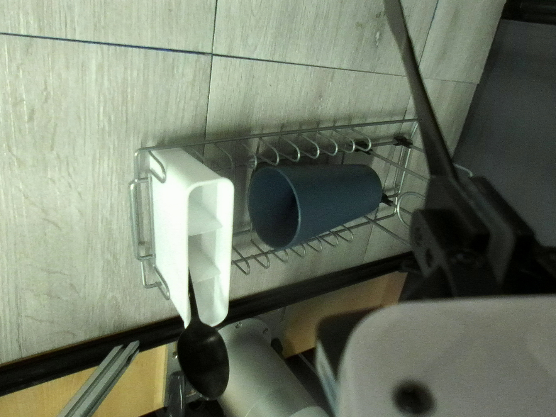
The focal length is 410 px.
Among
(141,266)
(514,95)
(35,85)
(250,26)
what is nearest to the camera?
(35,85)

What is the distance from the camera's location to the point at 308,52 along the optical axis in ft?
1.487

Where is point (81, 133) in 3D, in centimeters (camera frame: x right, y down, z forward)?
(-16.8, -6.5, 36.4)

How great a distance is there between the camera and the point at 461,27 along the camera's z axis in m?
0.574

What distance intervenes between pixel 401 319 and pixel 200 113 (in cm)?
36.8

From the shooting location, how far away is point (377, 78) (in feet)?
1.727

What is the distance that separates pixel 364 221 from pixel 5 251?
45.5 centimetres

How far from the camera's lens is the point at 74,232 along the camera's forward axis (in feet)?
1.308

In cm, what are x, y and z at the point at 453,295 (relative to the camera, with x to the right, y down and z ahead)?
(4.5, 2.2, 10.5)

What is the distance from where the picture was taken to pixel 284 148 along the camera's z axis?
49.2 centimetres

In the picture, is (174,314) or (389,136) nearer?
(174,314)

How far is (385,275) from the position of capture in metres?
0.711

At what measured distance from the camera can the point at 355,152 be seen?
22.03 inches

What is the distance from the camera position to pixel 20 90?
32.5 cm

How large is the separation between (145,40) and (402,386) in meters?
0.362

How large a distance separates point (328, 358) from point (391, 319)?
0.078ft

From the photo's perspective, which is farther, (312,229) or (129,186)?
(312,229)

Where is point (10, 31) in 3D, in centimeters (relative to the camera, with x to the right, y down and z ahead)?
(-19.3, -12.8, 30.6)

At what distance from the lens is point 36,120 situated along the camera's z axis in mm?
340

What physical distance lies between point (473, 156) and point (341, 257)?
0.969 ft

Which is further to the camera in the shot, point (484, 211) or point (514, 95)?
point (514, 95)

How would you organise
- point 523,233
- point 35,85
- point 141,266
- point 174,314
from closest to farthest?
point 523,233 → point 35,85 → point 141,266 → point 174,314

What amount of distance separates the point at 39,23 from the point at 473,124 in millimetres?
640
